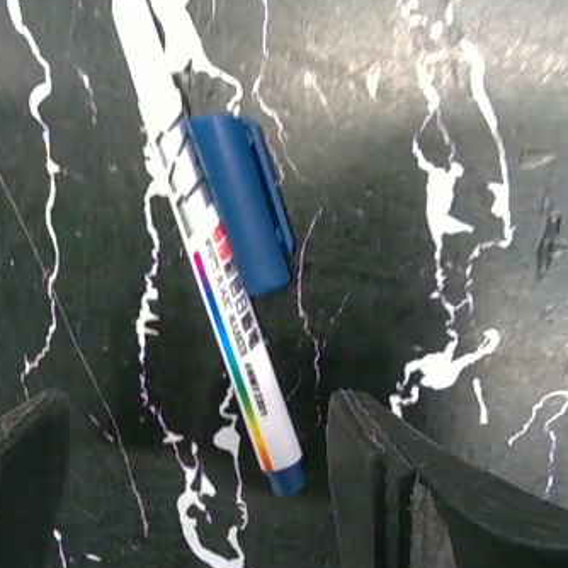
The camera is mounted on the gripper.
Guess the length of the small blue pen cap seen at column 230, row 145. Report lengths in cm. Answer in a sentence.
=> In real life, the small blue pen cap seen at column 230, row 145 is about 4.0 cm long.
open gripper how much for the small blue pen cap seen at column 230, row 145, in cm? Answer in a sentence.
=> The breadth of the small blue pen cap seen at column 230, row 145 is about 1.5 cm.
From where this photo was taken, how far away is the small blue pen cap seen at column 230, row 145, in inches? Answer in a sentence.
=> The estimated depth of the small blue pen cap seen at column 230, row 145 from the camera is 5.7 in.
